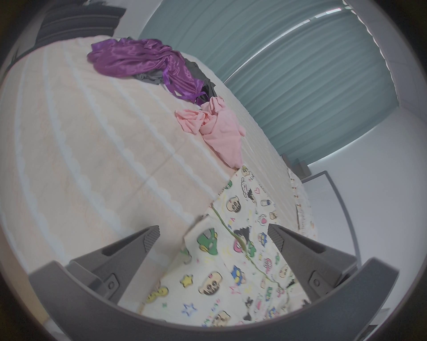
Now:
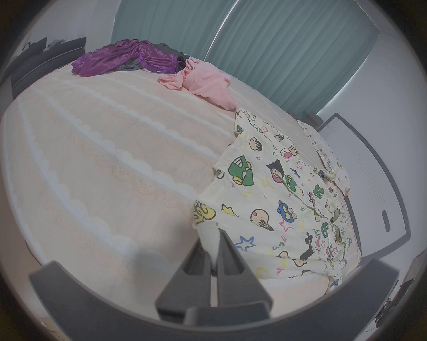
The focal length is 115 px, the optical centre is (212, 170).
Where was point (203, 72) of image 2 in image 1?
[223, 125]
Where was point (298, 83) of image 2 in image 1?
[301, 133]
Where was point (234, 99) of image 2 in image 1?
[241, 159]
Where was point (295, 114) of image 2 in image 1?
[288, 160]
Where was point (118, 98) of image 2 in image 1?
[126, 135]
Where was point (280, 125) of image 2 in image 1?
[272, 180]
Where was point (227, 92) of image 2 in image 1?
[238, 153]
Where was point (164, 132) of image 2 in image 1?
[169, 205]
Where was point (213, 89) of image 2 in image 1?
[226, 146]
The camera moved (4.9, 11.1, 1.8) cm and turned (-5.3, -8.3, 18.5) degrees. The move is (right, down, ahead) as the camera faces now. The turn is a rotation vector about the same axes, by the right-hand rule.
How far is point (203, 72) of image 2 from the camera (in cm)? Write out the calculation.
Match in image 1: (223, 125)
Lens distortion: too large to triangulate
Estimated depth ≈ 25.4 cm
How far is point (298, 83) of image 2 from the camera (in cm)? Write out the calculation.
Match in image 1: (301, 133)
Lens distortion: too large to triangulate
Estimated depth ≈ 101.0 cm
